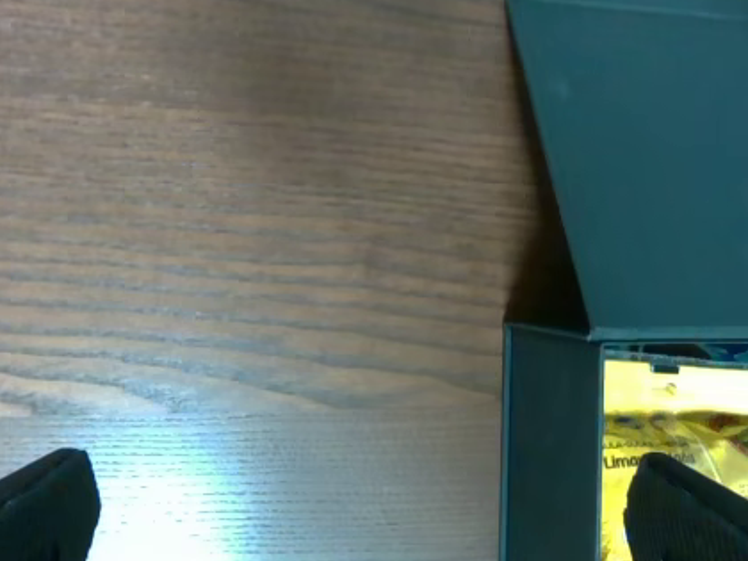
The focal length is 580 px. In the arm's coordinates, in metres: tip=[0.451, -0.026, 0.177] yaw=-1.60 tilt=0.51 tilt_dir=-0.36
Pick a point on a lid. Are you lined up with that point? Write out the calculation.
Lid: pixel (738, 177)
Going straight down, the gripper lands at: (286, 355)
Offset right in the image ≈ 0.197 m
Offset up in the image ≈ 0.084 m
Image right, in the arm's axes = (cos(yaw), sin(yaw)) = (cos(-1.60), sin(-1.60)) = (-0.029, -1.000)
Image up, in the arm's axes = (-sin(yaw), cos(yaw)) = (1.000, -0.029)
Move = offset right · image right + offset up · image up = 0.197 · (-0.029, -1.000) + 0.084 · (1.000, -0.029) = (0.078, -0.199) m
Goal = tip + move = (0.451, -0.026) + (0.078, -0.199) = (0.529, -0.225) m
Distance to move = √(0.078² + (-0.199)²) = 0.214 m
Lined up (within 0.02 m)? 0.214 ≥ 0.02, so no
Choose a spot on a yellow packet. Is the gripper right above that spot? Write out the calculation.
Yellow packet: pixel (722, 442)
Going straight down, the gripper lands at: (286, 355)
Offset right in the image ≈ 0.181 m
Offset up in the image ≈ -0.032 m
Image right, in the arm's axes = (cos(yaw), sin(yaw)) = (cos(-1.60), sin(-1.60)) = (-0.029, -1.000)
Image up, in the arm's axes = (-sin(yaw), cos(yaw)) = (1.000, -0.029)
Move = offset right · image right + offset up · image up = 0.181 · (-0.029, -1.000) + (-0.032) · (1.000, -0.029) = (-0.037, -0.180) m
Goal = tip + move = (0.451, -0.026) + (-0.037, -0.180) = (0.414, -0.206) m
Distance to move = √((-0.037)² + (-0.180)²) = 0.184 m
Lined up (within 0.02 m)? 0.184 ≥ 0.02, so no
